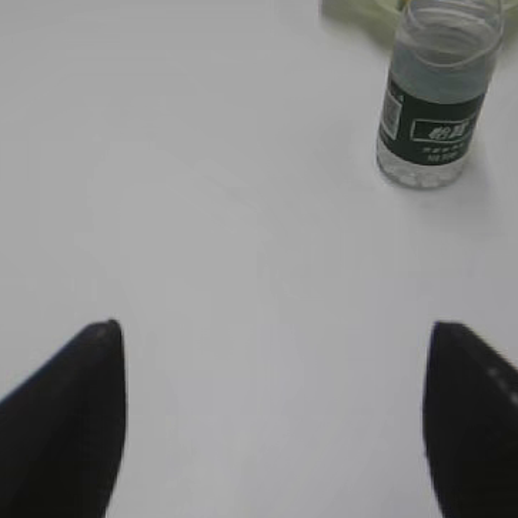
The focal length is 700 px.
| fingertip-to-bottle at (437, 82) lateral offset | right 9 centimetres |
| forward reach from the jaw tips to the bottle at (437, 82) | 28 centimetres |
